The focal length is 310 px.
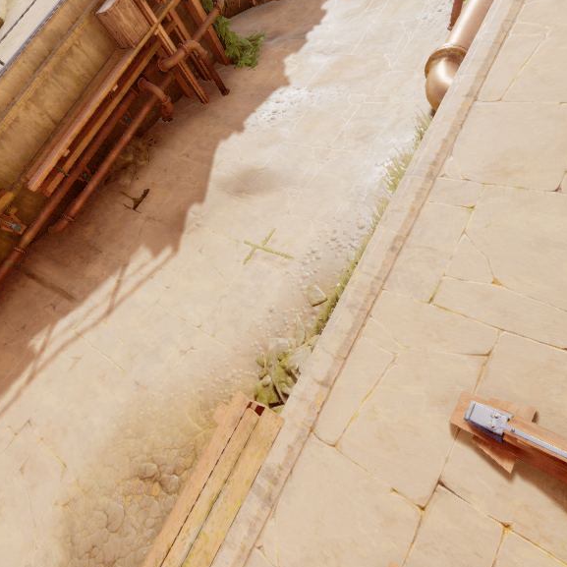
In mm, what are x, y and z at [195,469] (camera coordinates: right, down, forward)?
(-973, 2038, 3362)

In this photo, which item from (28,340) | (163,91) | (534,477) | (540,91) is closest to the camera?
(534,477)

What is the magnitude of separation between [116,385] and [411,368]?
420cm

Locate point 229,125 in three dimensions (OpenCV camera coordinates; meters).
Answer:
(-1.27, -3.67, 7.36)

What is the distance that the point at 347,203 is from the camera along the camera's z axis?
5205 millimetres

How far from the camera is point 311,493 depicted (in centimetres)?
278

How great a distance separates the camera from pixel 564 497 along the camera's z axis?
86.9 inches

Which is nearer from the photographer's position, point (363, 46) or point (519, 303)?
point (519, 303)

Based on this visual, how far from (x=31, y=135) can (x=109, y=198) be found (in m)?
1.64

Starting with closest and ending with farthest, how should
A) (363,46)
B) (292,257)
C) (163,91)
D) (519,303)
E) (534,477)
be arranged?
(534,477)
(519,303)
(292,257)
(163,91)
(363,46)

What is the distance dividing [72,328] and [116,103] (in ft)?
15.3

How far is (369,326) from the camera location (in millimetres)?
3193

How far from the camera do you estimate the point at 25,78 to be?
18.3 feet

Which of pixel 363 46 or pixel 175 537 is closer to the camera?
pixel 175 537

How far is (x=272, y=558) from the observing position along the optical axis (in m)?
2.68

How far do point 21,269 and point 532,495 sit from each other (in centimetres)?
821

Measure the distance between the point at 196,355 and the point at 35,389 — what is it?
284 cm

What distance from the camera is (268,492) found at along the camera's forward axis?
288 centimetres

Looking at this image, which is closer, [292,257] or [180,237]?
[292,257]

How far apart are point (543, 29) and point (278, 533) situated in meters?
6.12

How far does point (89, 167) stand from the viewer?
6770 mm

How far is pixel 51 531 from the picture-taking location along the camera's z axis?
3856 mm

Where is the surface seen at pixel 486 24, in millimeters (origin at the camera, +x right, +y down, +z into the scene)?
(2580, -3296, 4187)
